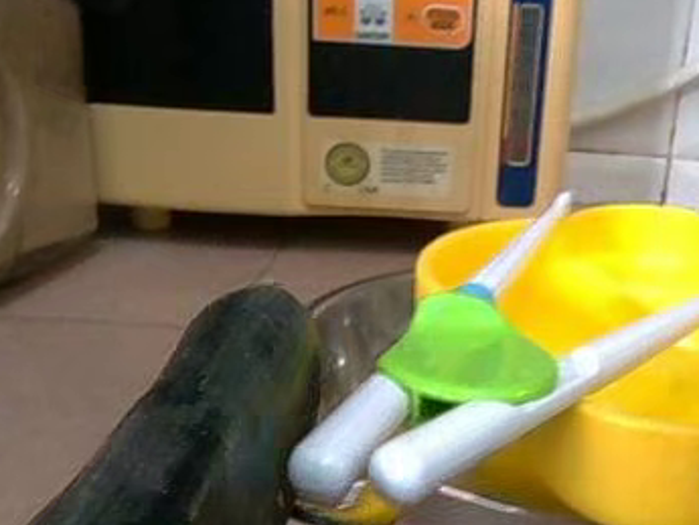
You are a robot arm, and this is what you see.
**Verify: the spot at pixel 69,55 has smaller depth from the camera than the spot at pixel 308,240. Return JSON.**
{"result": true}

**How far does the spot at pixel 460,21 lie from the point of view of this shot in mm? Return JSON.**
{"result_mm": 349}

**What is the Euclidean distance between the spot at pixel 460,21 and the spot at pixel 473,73 in mm? Return JSON.**
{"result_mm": 22}

**From this vantage point, how far off is the spot at pixel 473,73 in mm? Return JSON.**
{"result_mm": 355}

**Please give distance of the spot at pixel 78,43 from the spot at pixel 45,114. Use mm. Return JSON.**
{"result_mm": 38}

**how far away is the spot at pixel 124,146 from the camera in this shot
Use mm. Return JSON.**
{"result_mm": 374}

**What's the camera depth reading for the spot at pixel 45,114 in mm? Return JSON.**
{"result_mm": 326}

**How far away from the viewer does the spot at pixel 78,43 sit in mm? Return JSON.**
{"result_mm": 347}

